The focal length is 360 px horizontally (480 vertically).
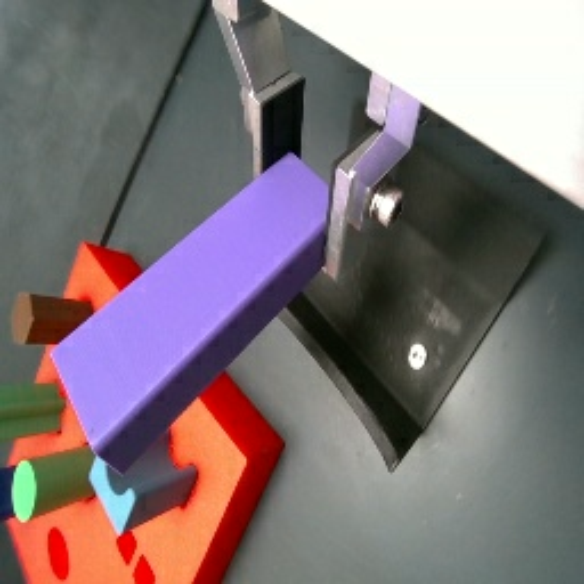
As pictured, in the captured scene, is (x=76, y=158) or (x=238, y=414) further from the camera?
(x=76, y=158)

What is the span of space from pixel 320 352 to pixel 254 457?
7.6 cm

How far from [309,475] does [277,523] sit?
0.130 feet

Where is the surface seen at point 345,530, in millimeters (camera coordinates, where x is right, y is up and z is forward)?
(41, -120, 240)

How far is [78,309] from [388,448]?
0.878ft

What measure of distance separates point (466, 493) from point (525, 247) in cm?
11.0

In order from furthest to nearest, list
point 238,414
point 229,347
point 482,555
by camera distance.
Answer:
point 238,414 → point 482,555 → point 229,347

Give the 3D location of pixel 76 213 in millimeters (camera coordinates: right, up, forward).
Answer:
(-220, 64, 374)

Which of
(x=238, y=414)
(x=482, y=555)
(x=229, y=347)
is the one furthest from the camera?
(x=238, y=414)

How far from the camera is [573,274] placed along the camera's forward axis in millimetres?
191

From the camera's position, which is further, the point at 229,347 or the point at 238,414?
the point at 238,414

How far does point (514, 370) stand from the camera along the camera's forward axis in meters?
0.200

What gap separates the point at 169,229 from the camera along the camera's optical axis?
0.346m

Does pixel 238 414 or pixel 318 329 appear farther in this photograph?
pixel 238 414

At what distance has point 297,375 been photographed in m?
0.267

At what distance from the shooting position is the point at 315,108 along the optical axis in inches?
10.90

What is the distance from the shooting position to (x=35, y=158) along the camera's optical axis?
0.351m

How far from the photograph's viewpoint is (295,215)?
15.1cm

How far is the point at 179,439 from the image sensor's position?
0.253 metres

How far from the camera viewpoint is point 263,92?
0.149 m

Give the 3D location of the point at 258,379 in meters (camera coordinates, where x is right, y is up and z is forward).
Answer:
(-0.021, -0.051, 0.283)

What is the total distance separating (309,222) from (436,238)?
0.105 metres

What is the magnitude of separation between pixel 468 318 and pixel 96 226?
362 mm
